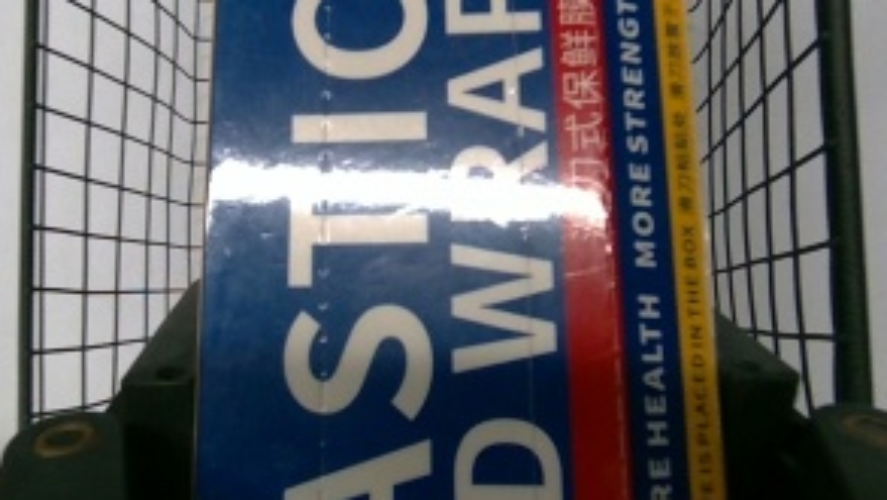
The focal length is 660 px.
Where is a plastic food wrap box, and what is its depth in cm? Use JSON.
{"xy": [431, 301], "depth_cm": 6.4}
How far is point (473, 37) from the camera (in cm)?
6.5
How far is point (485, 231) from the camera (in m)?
0.06
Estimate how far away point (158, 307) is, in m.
0.21
